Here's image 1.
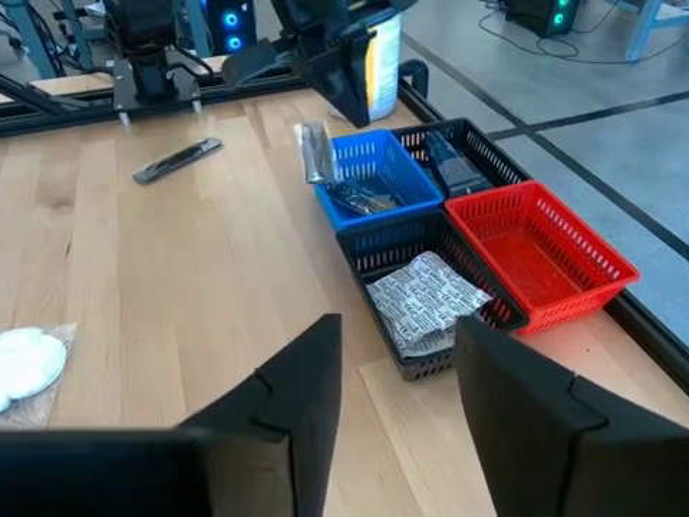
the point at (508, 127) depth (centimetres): 231
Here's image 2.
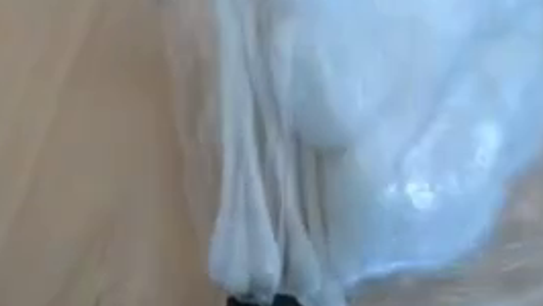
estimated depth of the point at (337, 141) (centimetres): 13
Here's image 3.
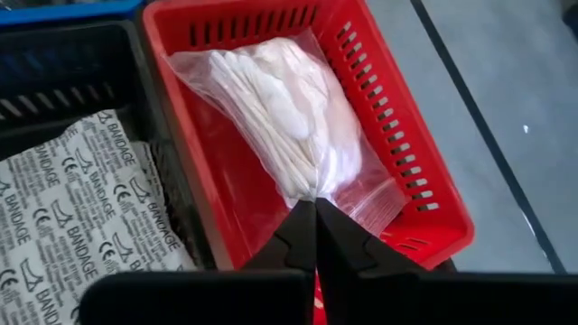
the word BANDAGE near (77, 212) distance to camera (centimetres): 12
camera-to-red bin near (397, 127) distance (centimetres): 16
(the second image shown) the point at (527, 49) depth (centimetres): 15
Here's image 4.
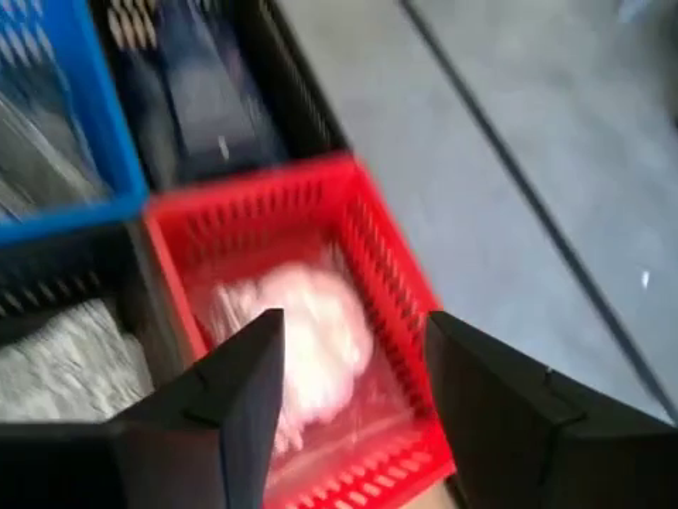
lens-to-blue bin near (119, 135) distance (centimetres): 20
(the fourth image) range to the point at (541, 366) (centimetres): 8
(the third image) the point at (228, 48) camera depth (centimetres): 16
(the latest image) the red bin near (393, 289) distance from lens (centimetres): 24
